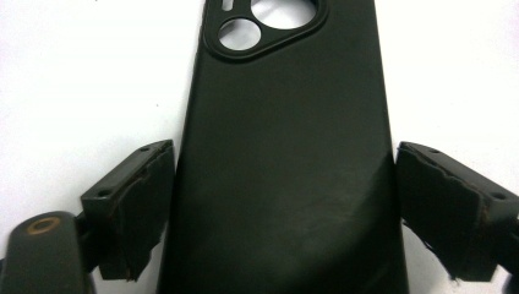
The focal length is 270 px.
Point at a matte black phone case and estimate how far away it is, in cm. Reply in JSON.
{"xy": [285, 219], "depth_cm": 8.1}
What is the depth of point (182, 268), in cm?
7.6
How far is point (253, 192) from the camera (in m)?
0.083
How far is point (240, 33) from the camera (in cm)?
10.9
